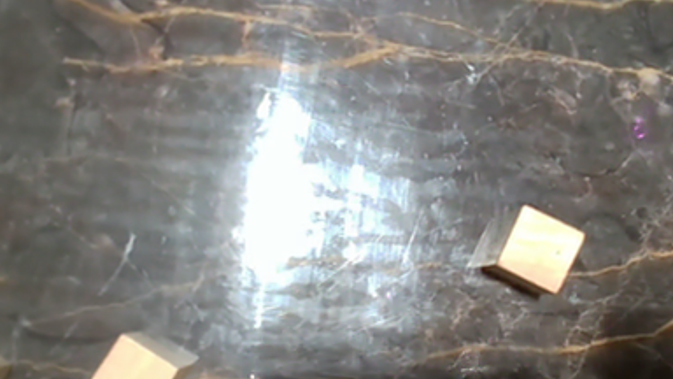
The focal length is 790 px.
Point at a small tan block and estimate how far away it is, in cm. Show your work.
Position in the image: (528, 248)
Endpoints: (512, 281), (544, 215)
Apparent size = √((544 - 512)² + (281 - 215)²) = 73 px
Real size ≈ 2.1 cm
Depth = focal length · real size / apparent size = 790 · 2.1 / 73 = 22.7 cm
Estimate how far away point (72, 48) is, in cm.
24.9
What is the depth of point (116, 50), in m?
0.249
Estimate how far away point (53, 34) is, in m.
0.249
